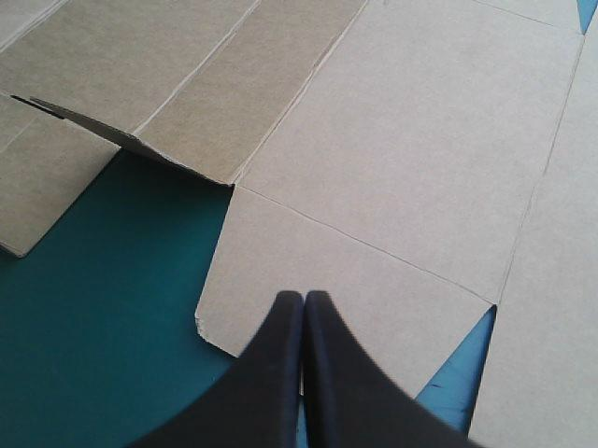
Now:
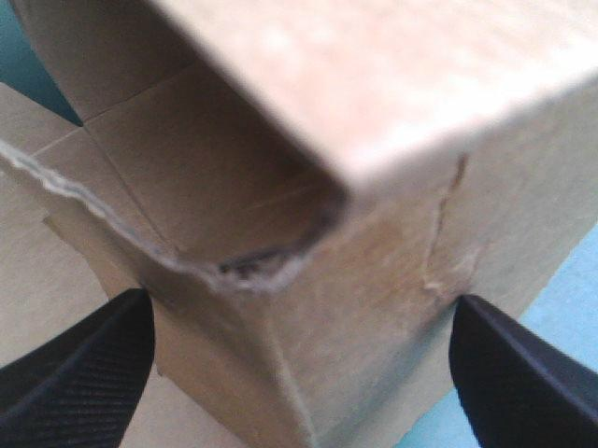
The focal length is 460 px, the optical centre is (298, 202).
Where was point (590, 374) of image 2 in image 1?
on the gripper
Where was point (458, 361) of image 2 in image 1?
on the gripper
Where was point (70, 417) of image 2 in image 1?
on the gripper
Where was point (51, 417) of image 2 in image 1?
on the gripper
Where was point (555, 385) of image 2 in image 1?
on the gripper
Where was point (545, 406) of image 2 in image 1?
on the gripper
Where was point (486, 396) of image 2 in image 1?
on the gripper
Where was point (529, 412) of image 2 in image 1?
on the gripper
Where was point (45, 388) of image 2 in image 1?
on the gripper
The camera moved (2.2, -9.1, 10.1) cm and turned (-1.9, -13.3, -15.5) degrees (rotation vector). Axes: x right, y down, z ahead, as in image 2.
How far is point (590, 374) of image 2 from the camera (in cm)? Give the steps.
In image 1: it moves with the camera, so can't triangulate
Depth ≈ 8.3 cm
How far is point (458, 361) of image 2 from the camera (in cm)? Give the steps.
In image 1: it moves with the camera, so can't triangulate
Depth ≈ 11.6 cm
